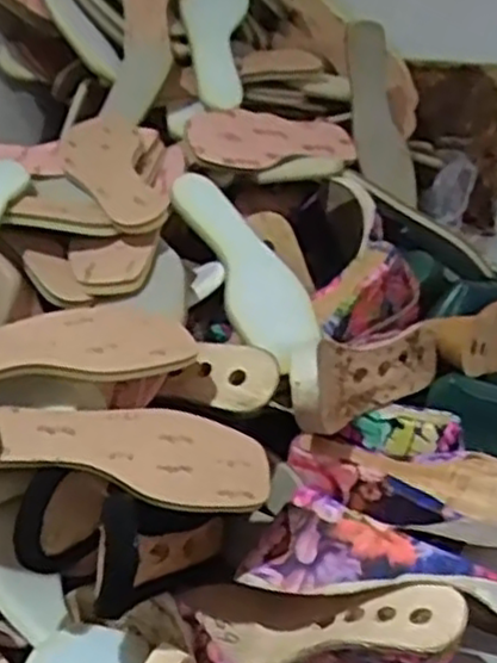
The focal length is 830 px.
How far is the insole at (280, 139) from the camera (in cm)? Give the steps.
Edges: (183, 139), (352, 139)
Actual span ~ 18.8 cm
Span in pixels = 352 - 183 = 169 px
Distance from the camera = focal length * actual span / span in pixels = 830 * 18.8 / 169 = 92.3 cm
